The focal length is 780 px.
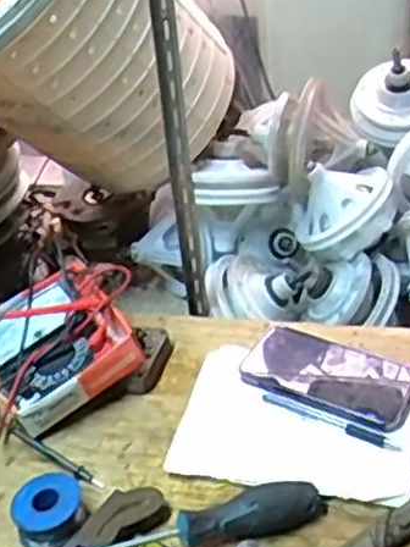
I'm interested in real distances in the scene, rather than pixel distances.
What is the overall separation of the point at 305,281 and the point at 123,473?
37.3 centimetres

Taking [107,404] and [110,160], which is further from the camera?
[110,160]

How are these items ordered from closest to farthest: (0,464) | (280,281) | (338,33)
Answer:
(0,464) → (280,281) → (338,33)

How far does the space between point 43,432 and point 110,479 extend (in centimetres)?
7.8

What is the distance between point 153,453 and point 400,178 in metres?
0.50

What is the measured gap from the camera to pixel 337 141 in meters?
1.02

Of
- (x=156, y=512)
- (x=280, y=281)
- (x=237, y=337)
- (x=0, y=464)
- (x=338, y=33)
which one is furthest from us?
(x=338, y=33)

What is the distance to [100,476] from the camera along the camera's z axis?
0.72 m

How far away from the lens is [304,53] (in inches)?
54.18

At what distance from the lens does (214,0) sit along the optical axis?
1120 millimetres

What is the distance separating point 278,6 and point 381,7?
0.604ft

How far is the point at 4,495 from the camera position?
711 mm

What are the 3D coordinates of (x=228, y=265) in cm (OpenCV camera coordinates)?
(3.1, -1.2, 101.2)

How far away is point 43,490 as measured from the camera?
66.9 centimetres

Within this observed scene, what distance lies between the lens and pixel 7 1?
2.587ft

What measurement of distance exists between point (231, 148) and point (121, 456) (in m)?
0.48

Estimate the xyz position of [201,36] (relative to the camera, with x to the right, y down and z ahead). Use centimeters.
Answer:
(-0.4, -29.9, 96.4)

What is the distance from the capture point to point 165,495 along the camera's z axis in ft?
2.27

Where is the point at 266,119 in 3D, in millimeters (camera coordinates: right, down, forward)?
(85, -213, 1062)

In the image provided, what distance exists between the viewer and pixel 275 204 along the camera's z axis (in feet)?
3.56

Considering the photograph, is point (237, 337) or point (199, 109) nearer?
point (237, 337)

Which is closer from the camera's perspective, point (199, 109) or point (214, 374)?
point (214, 374)

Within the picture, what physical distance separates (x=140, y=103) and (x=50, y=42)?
13.6cm
